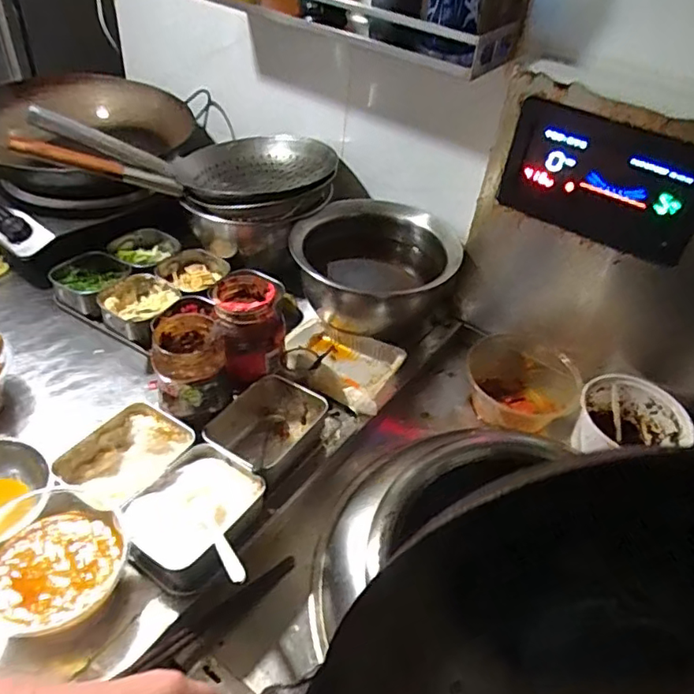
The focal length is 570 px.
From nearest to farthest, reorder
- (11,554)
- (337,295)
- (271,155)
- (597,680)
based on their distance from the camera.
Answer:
(597,680) → (11,554) → (337,295) → (271,155)

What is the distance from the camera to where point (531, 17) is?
2.424 ft

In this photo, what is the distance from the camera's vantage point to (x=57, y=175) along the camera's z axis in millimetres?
863

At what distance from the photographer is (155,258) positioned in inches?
39.50

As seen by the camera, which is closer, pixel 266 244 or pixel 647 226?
pixel 647 226

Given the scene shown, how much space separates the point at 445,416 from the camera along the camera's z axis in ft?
2.964

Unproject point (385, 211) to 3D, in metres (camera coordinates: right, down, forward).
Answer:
(0.065, -0.230, 0.968)

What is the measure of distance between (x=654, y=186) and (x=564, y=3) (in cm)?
26.0

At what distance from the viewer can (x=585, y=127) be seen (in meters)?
0.706

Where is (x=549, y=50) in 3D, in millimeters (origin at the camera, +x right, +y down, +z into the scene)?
(267, -391, 751)

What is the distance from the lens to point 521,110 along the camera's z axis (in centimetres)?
73.6

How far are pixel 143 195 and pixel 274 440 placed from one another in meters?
0.471

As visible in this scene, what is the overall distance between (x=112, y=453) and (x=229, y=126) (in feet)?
2.613

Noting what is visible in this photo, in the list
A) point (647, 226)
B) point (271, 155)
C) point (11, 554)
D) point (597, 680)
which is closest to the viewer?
point (597, 680)

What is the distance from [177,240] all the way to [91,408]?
13.96 inches

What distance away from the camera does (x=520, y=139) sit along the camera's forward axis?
0.758 metres

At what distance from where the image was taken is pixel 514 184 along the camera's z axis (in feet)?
2.611

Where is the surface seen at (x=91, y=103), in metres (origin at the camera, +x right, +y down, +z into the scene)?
(-0.529, -0.503, 1.176)

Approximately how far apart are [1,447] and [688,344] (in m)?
0.901

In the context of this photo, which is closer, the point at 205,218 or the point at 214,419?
the point at 214,419

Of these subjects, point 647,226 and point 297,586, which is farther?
point 647,226

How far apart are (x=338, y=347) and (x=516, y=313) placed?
34.4cm

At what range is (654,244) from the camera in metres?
0.730
